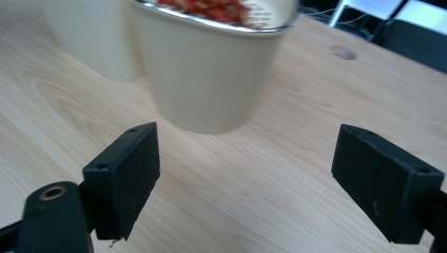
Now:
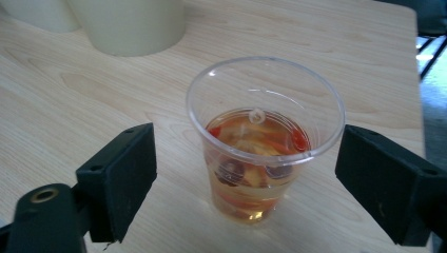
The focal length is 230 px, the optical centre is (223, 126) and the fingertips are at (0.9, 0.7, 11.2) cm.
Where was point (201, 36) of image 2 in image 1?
[274, 108]
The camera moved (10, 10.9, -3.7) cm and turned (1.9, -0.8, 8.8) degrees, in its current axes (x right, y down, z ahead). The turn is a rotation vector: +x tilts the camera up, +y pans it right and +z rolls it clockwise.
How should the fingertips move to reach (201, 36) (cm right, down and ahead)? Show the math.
Same point in image 1: (274, 108)
Lens distortion: small
With the camera's turn undone = (274, 108) rotated by (-1.9, 0.8, -8.8) degrees = (274, 108)
Disparity in x = 274 − 201 = 73 px
Pixels from centre = 274 − 223 = 51 px
Depth = (focal length × move right − pixels from centre × move ahead) / disparity = (230 × 10 − 51 × (-3.7)) / 73 = (2300 − (-188.7)) / 73 = 2488.7 / 73 = 34.1 cm
Right of the camera = (x − centre x) × depth / focal length = (201 − 223) × 34.1 / 230 = -3.3 cm
Down from the camera = (y − centre y) × depth / focal length = (36 − 126) × 34.1 / 230 = -13.3 cm
From the fingertips = (right, down, depth) − fingertips = (-3.3, -13.3, 34.1) − (0.9, 0.7, 11.2) = (-4.2, -14.0, 22.9) cm
If I closed now, would that point be between the fingertips? no
